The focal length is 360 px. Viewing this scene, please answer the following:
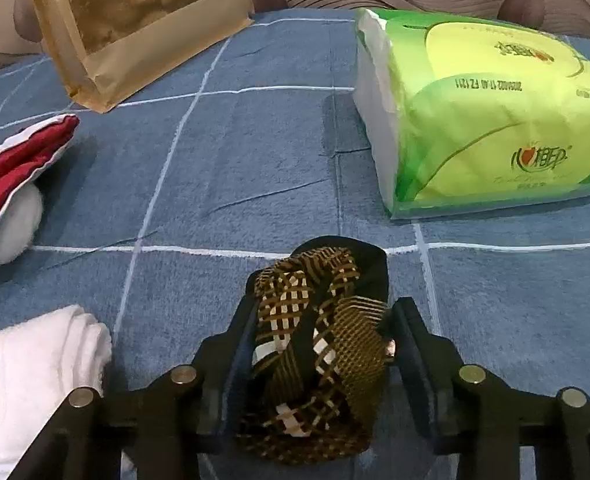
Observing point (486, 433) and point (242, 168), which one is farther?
point (242, 168)

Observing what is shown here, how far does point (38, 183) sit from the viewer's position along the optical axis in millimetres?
184

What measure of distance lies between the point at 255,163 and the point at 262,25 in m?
0.192

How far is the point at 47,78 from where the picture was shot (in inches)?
10.92

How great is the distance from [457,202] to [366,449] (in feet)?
0.335

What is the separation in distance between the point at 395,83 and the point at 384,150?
3.1cm

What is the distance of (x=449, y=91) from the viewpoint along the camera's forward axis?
0.105 metres

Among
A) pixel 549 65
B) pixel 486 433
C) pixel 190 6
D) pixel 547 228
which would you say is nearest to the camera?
pixel 486 433

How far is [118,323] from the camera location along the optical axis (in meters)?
0.130

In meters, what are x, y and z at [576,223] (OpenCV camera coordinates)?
(0.144, -0.006, 0.142)

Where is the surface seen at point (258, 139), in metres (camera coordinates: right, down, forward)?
(-0.020, -0.054, 0.188)

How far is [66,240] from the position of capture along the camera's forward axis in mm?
156

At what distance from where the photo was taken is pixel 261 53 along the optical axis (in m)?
0.250

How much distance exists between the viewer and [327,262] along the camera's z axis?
0.115 meters

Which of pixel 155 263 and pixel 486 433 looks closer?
pixel 486 433

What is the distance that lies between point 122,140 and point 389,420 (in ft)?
0.679

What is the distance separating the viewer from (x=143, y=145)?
0.194 meters

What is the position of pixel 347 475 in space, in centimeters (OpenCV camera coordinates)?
(1.5, 7.6, 9.5)

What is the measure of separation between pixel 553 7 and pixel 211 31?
14.34 inches

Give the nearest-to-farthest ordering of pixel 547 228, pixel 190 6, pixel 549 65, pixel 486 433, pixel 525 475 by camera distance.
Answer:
pixel 486 433 → pixel 525 475 → pixel 549 65 → pixel 547 228 → pixel 190 6

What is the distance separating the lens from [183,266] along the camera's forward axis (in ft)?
0.475

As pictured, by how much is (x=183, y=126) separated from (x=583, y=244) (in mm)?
232

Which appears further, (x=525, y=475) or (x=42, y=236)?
(x=42, y=236)
